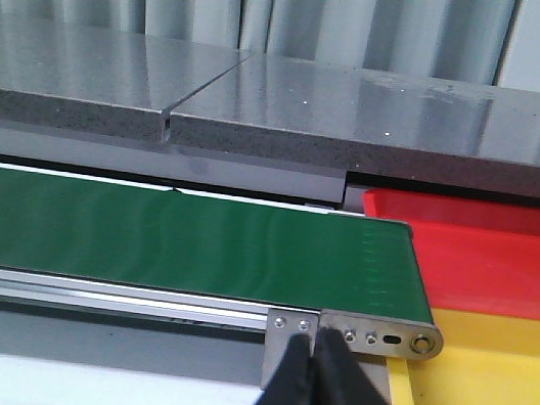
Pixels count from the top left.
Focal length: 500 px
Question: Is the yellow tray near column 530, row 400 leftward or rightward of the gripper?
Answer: right

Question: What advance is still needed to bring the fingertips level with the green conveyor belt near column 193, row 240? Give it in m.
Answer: 0.26 m

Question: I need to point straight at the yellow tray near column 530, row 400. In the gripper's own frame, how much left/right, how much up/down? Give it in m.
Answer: right 0.15 m and down 0.17 m

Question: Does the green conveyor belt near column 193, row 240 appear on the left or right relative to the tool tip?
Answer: left

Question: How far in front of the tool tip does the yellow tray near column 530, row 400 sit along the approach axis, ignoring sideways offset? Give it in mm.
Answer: 206 mm

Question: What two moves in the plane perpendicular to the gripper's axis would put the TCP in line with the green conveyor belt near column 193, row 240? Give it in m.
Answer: left 0.09 m and down 0.07 m

